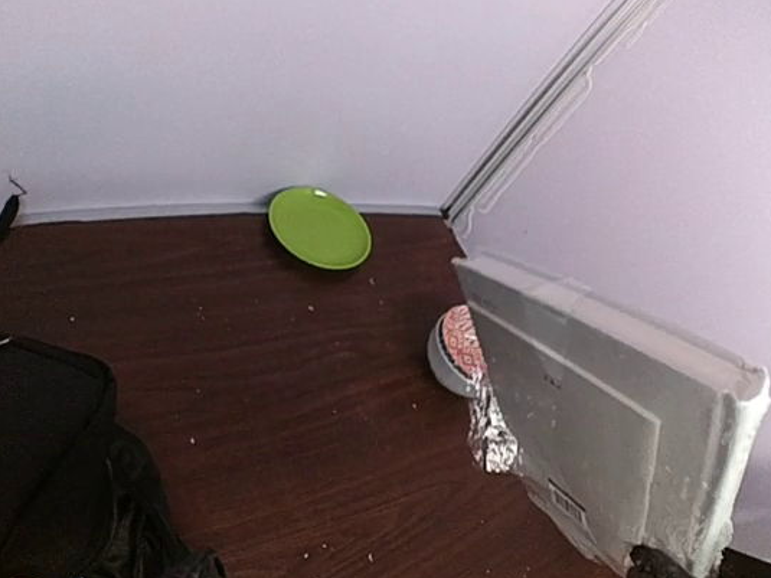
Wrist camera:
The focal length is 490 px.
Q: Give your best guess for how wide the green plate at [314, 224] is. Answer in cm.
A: Somewhere near 15.0 centimetres.
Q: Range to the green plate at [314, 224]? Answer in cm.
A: Roughly 65.6 centimetres from the viewpoint.
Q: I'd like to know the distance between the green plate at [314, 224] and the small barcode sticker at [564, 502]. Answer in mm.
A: 529 millimetres or so.
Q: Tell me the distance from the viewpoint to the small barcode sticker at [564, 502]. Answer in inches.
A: The depth is 9.7 inches.
